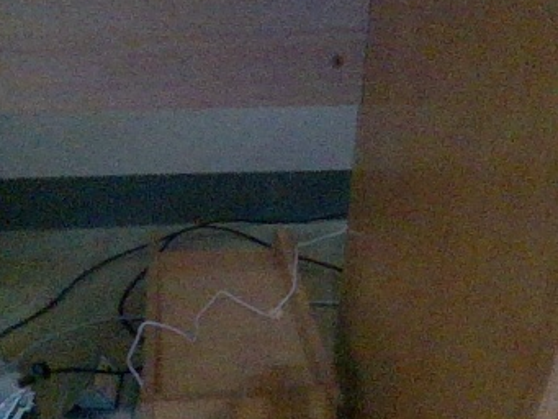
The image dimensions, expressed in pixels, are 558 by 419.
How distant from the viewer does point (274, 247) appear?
44.75 inches

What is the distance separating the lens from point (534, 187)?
0.389 metres

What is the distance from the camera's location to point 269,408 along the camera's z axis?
0.801 meters

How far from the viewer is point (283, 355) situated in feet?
2.907

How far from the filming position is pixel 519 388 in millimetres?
407

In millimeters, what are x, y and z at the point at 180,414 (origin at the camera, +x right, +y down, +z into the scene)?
(-121, 254, 782)

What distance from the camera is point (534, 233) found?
390mm

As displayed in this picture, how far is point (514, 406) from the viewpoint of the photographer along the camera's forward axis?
41.3 centimetres

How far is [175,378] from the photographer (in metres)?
0.846

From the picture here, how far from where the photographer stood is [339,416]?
84.8cm
